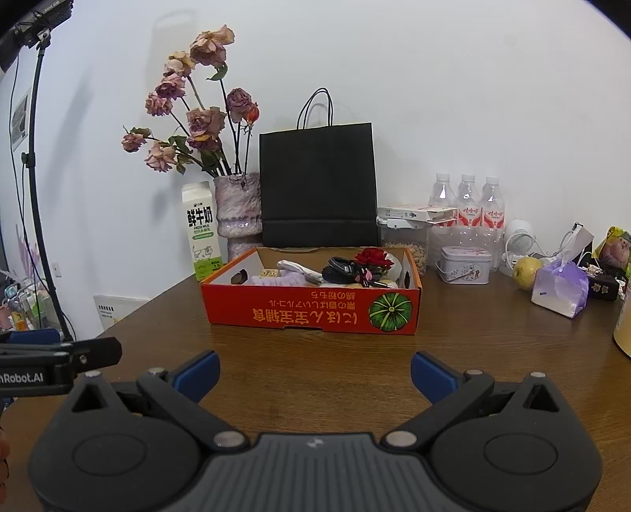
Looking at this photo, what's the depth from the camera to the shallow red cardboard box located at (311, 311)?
About 40.8 centimetres.

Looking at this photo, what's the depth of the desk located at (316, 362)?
About 35.2 centimetres.

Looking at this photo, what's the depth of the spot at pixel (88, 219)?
About 93.9 centimetres.

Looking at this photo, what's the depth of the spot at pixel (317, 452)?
About 5.2 centimetres.

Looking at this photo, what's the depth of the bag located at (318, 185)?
About 58.7 centimetres.

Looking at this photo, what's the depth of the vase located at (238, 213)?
About 63.6 centimetres.

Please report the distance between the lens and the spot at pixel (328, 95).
About 60.2 centimetres.

